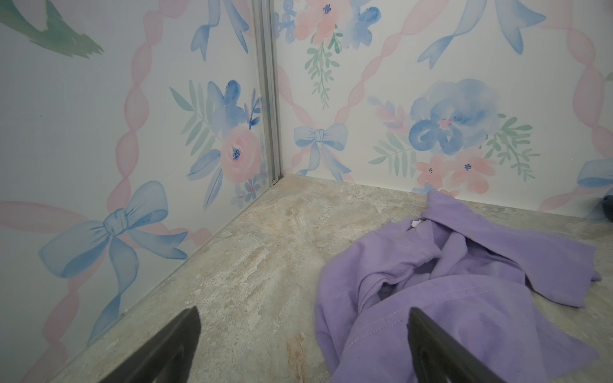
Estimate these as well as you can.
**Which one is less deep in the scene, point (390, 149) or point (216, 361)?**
point (216, 361)

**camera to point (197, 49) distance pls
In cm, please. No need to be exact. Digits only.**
35

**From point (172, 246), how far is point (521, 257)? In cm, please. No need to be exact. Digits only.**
51

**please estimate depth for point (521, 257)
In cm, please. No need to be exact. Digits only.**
28

